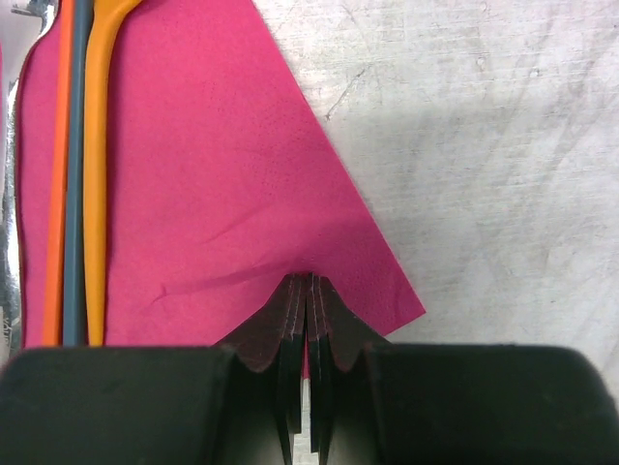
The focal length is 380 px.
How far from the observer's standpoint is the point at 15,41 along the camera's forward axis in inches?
5.20

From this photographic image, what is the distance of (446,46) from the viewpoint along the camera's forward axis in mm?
133

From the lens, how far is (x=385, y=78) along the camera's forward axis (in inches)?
5.34

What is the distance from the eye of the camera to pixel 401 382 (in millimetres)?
31

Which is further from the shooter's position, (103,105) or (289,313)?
(103,105)

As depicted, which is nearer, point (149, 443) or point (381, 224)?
point (149, 443)

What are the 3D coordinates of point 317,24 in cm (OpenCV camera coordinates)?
(0.4, -7.2, 13.2)

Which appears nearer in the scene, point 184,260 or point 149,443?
point 149,443

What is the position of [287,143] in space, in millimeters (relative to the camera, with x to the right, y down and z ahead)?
(-7, -32, 139)

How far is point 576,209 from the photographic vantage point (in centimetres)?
14.5

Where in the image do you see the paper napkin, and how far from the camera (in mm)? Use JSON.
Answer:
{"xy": [194, 174], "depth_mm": 141}

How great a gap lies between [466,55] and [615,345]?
0.134 metres

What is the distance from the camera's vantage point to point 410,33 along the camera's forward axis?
0.132 metres

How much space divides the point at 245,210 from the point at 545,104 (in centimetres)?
11.7

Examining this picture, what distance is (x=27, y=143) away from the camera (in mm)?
139

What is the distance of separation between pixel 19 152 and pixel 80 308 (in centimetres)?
6.2

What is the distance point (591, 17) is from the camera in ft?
0.429

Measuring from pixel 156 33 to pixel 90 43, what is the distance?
0.85 inches
